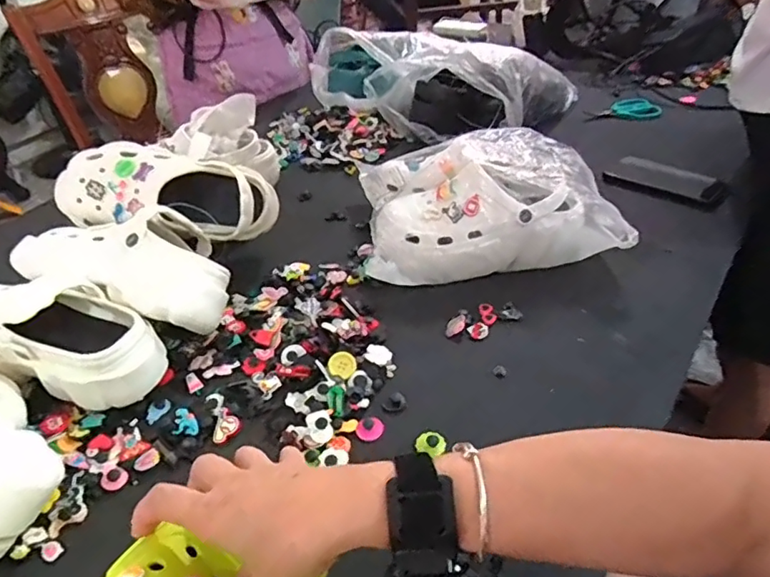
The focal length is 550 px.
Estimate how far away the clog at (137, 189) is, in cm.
69.2
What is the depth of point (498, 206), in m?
0.678
